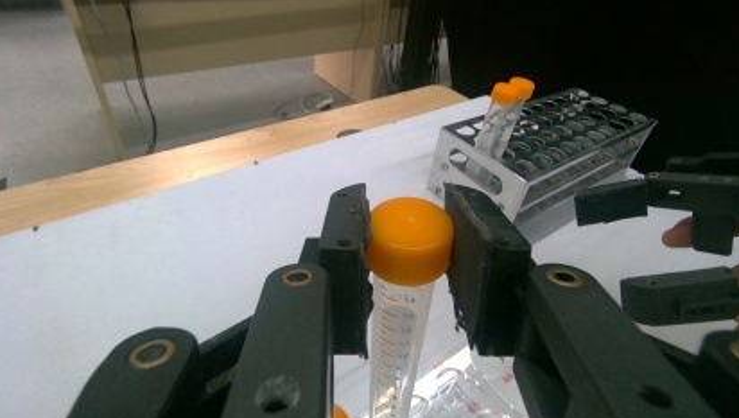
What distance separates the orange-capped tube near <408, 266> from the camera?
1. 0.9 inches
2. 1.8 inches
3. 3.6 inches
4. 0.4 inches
3
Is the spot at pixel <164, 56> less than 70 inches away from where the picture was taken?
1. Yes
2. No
1
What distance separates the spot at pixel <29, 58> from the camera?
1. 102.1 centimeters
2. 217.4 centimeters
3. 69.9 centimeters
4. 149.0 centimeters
2
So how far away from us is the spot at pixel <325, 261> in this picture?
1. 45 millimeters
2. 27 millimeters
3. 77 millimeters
3
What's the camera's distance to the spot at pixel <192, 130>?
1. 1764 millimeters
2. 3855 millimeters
1
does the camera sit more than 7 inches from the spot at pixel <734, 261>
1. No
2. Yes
2
